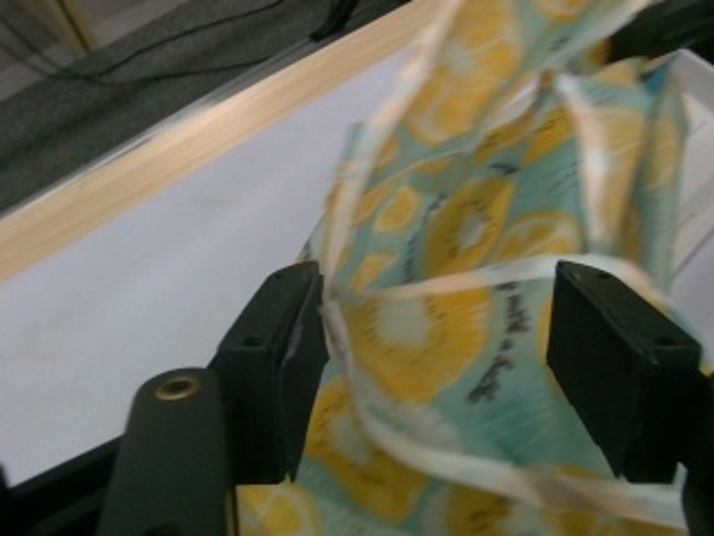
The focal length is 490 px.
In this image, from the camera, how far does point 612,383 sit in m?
0.07

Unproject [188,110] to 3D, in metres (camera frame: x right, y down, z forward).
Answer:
(-0.456, -0.429, 1.352)

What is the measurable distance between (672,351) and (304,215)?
0.38 metres

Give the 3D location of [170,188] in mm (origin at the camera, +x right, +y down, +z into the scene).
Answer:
(-164, -70, 440)

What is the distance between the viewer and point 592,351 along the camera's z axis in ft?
0.27

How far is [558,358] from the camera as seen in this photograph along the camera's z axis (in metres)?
0.09

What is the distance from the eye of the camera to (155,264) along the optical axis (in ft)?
1.33

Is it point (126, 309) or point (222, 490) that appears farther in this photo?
point (126, 309)

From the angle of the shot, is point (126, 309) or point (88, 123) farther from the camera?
point (88, 123)

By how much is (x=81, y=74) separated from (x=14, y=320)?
4.124ft

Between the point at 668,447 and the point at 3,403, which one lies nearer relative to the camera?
the point at 668,447

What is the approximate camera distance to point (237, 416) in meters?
0.08

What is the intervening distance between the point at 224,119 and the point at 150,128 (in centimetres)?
94.4

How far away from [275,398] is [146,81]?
1534 mm

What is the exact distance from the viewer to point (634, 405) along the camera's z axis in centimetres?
6.9

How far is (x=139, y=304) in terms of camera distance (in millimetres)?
391

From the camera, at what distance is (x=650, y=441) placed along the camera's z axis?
7.0 centimetres
